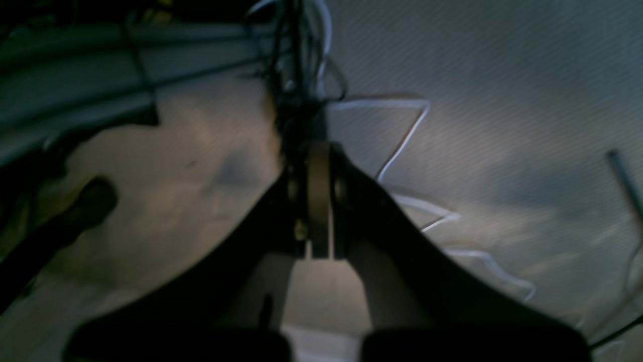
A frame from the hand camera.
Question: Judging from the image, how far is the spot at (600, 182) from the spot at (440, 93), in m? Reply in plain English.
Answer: A straight line from the spot at (600, 182) to the spot at (440, 93) would be 0.336 meters long.

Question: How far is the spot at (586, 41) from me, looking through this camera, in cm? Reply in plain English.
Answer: The spot at (586, 41) is at a depth of 39.7 centimeters.

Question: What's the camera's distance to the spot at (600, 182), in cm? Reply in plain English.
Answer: The spot at (600, 182) lies at roughly 49.0 centimeters from the camera.

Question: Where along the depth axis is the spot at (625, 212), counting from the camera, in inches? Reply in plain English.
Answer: The depth of the spot at (625, 212) is 19.9 inches.

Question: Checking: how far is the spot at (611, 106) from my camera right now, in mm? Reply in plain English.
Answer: The z-distance from the camera to the spot at (611, 106) is 431 millimeters.

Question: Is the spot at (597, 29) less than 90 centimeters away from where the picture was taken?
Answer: yes

